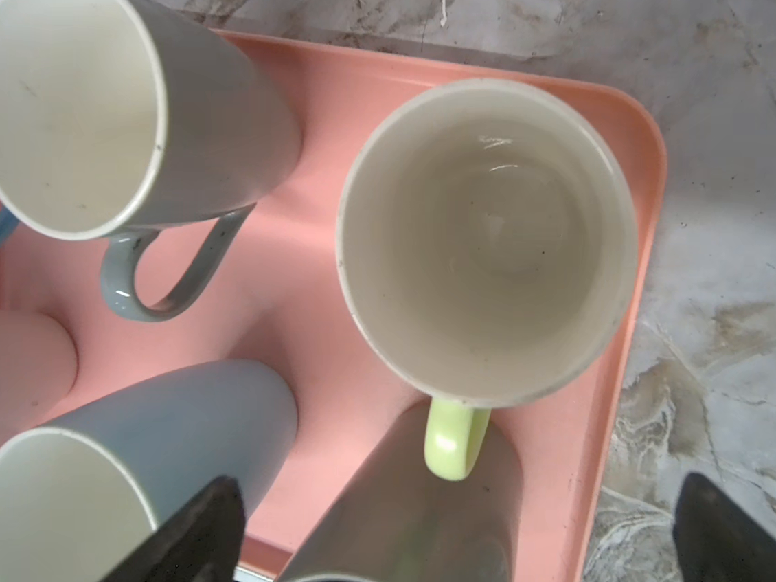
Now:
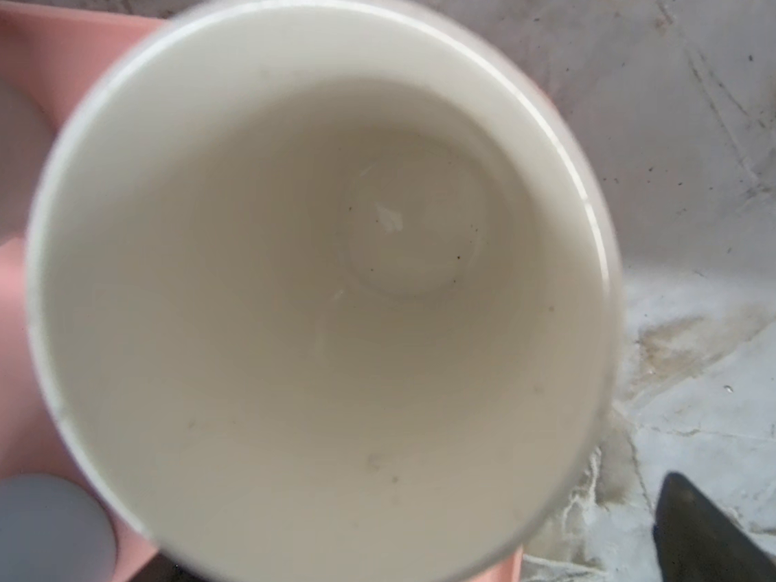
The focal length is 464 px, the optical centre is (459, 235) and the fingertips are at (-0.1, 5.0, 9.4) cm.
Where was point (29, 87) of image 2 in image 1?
[293, 95]
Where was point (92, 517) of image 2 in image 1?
[287, 396]
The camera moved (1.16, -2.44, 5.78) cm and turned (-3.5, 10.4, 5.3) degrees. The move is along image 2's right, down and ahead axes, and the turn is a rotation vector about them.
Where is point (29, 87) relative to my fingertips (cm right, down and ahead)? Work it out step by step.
Match in image 1: (293, 95)
Lens distortion: small
Corrected for the turn = (293, 95) rotated by (3.5, -10.4, -5.3) degrees = (170, 71)
Shift in x = 170 - 29 = 141 px
Pixels from centre = 170 - 459 = -289 px
Depth = (focal length * move right - pixels from centre * move ahead) / shift = (464 * 1.16 - (-289) * 5.78) / 141 = (538.24 - (-1670.42)) / 141 = 2208.66 / 141 = 15.7 cm
Right of the camera: about -14.6 cm
Down from the camera: about -4.7 cm
Offset = (right, down, depth) - fingertips = (-14.6, -4.7, 15.7) - (-0.1, 5.0, 9.4) = (-14.5, -9.7, 6.3) cm
If I closed now, would that point be between the fingertips? no
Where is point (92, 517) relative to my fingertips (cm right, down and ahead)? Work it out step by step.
Match in image 1: (287, 396)
Lens distortion: small
Corrected for the turn = (287, 396) rotated by (3.5, -10.4, -5.3) degrees = (204, 397)
Shift in y = 397 - 517 = -120 px
Pixels from centre = 397 - 235 = 162 px
Depth = (focal length * move down - pixels from centre * move ahead) / shift = (464 * (-2.44) - 162 * 5.78) / (-120) = (-1132.16 - 936.36) / (-120) = -2068.52 / (-120) = 17.2 cm
Right of the camera: about -13.7 cm
Down from the camera: about 9.8 cm
Offset = (right, down, depth) - fingertips = (-13.7, 9.8, 17.2) - (-0.1, 5.0, 9.4) = (-13.6, 4.8, 7.8) cm
If I closed now, would that point be between the fingertips? no
